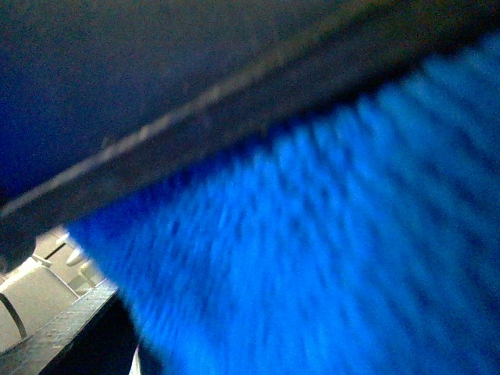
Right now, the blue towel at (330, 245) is 57 millimeters from the gripper tips.
